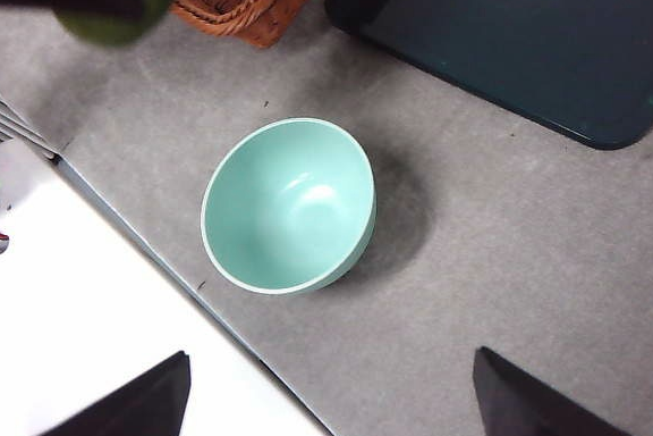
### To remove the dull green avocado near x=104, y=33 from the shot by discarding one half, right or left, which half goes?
left

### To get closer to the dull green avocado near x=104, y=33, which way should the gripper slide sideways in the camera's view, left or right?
left

